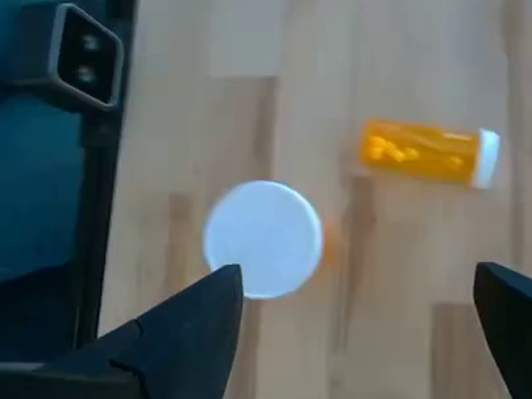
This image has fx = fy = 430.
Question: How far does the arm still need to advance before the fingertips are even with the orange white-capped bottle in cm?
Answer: 11.5

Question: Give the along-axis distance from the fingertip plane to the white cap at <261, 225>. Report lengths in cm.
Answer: 5.2

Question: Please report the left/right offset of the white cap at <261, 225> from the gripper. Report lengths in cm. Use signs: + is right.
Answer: -3.5

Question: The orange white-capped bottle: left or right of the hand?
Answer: right

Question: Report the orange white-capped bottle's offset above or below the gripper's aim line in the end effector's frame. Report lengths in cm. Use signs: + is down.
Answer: -0.8

